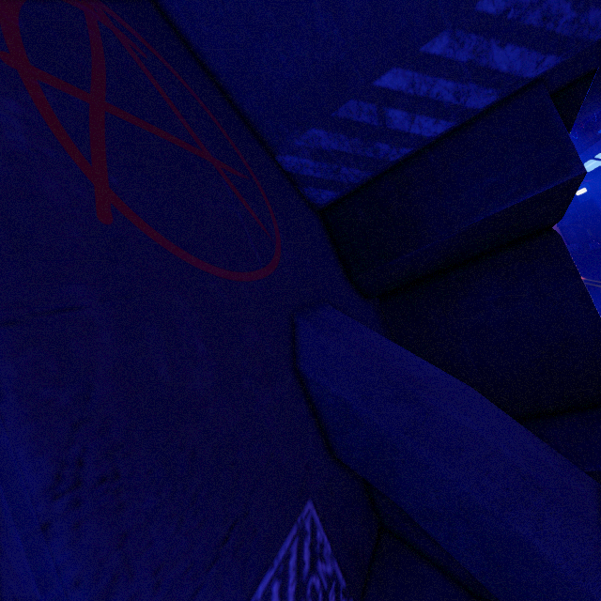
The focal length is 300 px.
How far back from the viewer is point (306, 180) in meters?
3.33

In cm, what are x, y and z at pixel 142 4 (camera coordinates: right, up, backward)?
(-113, 211, -214)

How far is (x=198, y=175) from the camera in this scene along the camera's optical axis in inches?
75.8

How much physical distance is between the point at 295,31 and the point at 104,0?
1.33 m

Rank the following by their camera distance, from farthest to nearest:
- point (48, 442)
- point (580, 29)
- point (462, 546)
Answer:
point (580, 29)
point (462, 546)
point (48, 442)

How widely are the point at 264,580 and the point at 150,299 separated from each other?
1263 mm

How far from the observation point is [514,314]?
3320mm

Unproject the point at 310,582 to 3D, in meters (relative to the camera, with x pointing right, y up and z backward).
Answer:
(0.05, -1.34, -1.43)

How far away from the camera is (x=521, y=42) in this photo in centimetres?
241

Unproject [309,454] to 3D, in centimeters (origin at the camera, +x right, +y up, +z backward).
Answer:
(5, -91, -179)

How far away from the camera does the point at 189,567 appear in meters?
1.03

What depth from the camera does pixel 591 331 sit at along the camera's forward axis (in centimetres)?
305

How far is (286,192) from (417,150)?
142 centimetres

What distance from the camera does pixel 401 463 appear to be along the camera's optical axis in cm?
178

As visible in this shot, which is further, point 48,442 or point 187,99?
point 187,99

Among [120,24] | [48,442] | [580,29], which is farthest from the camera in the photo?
[580,29]

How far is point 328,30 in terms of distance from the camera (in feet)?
7.85

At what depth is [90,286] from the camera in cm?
111

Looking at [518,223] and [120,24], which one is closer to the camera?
[120,24]

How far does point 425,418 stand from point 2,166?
7.48 feet

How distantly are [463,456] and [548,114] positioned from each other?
3.00m

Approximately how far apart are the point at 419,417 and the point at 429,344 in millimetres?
2116

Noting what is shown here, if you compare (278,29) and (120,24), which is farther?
(278,29)
